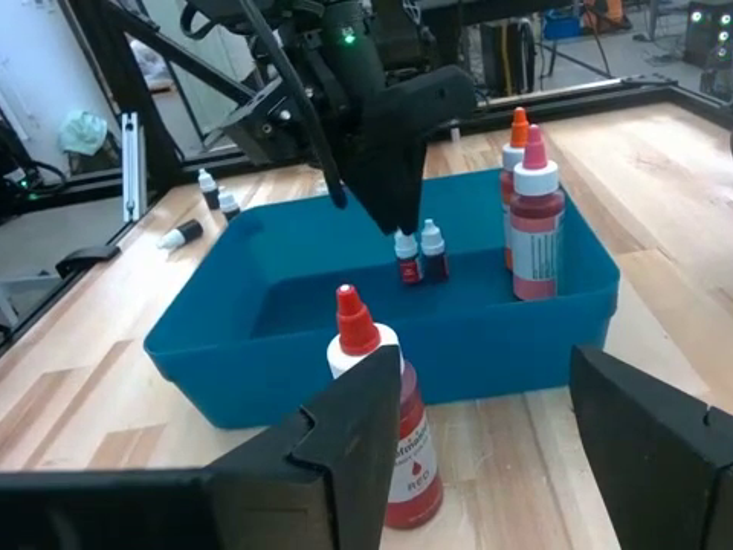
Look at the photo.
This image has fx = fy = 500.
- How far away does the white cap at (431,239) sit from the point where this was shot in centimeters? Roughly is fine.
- around 37 centimetres
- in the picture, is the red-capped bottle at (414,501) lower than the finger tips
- yes
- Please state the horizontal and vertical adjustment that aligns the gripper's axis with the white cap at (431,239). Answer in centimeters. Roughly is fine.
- left 1 centimetre and down 5 centimetres
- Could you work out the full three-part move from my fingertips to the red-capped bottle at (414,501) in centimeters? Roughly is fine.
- left 2 centimetres, down 11 centimetres and forward 7 centimetres
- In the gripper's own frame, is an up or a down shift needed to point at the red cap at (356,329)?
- down
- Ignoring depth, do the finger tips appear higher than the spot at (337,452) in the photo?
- yes
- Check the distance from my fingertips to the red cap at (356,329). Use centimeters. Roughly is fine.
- around 7 centimetres
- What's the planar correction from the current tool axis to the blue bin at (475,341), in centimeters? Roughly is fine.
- right 1 centimetre and down 6 centimetres
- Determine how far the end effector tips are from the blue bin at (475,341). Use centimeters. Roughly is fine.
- around 14 centimetres
